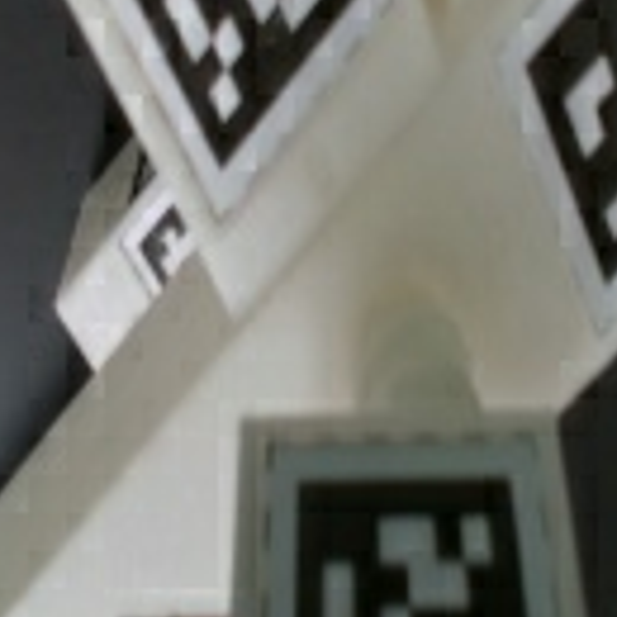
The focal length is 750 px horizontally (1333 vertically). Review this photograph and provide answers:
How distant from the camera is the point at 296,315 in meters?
0.090

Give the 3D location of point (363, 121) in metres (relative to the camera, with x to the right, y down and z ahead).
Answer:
(0.006, -0.012, 0.085)

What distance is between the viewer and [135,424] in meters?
0.100

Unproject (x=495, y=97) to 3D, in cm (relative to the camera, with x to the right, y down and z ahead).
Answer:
(2.1, -1.4, 8.4)

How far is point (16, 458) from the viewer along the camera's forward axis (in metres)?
0.215

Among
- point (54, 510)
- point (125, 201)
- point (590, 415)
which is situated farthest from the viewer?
point (590, 415)

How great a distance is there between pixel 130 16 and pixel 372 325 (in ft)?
0.111

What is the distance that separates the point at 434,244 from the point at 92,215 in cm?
11.4

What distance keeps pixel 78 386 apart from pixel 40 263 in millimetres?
22

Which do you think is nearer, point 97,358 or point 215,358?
point 215,358

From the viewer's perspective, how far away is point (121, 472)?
96 millimetres

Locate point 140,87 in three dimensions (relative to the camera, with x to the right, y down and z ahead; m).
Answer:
(-0.019, -0.014, 0.084)

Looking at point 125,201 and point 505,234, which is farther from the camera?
point 125,201

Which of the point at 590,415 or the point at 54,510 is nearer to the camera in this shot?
the point at 54,510

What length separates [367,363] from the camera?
88 mm

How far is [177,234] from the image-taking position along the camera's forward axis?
165 millimetres

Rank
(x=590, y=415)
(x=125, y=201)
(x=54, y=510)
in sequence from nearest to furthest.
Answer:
(x=54, y=510)
(x=125, y=201)
(x=590, y=415)

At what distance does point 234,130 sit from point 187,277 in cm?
3.0

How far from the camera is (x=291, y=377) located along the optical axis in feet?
0.303

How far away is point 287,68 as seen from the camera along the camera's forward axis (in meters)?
0.084

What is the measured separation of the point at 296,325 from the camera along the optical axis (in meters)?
0.091

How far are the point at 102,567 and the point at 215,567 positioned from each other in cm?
1.5

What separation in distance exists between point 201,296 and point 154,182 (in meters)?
0.064
